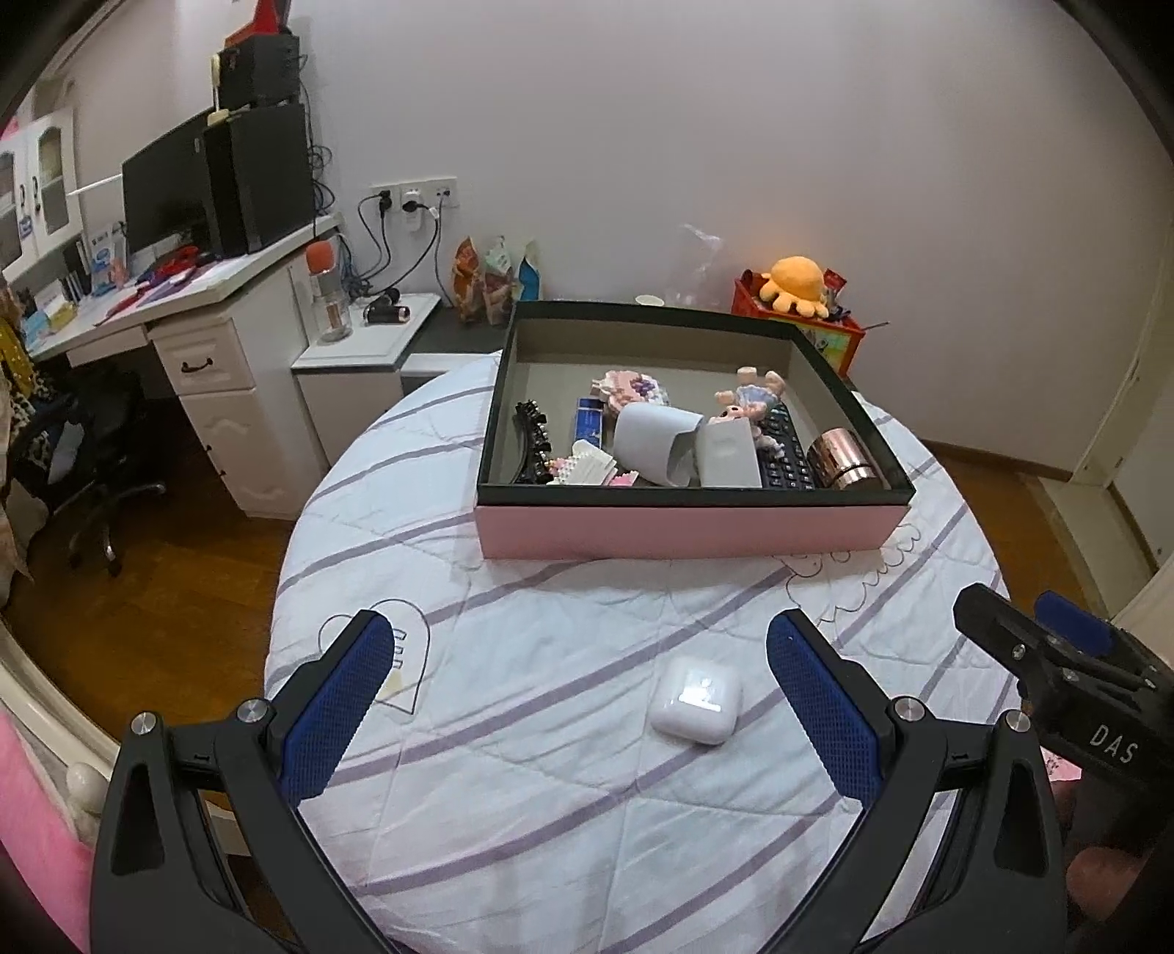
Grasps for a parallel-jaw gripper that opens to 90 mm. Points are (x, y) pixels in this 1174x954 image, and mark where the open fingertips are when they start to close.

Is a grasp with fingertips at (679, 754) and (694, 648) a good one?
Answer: Yes

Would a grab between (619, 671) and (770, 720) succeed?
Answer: Yes

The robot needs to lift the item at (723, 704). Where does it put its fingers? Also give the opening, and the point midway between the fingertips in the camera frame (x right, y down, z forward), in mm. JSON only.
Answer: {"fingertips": [[635, 682], [754, 718]], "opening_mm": 65, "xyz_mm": [60, 109, 202]}

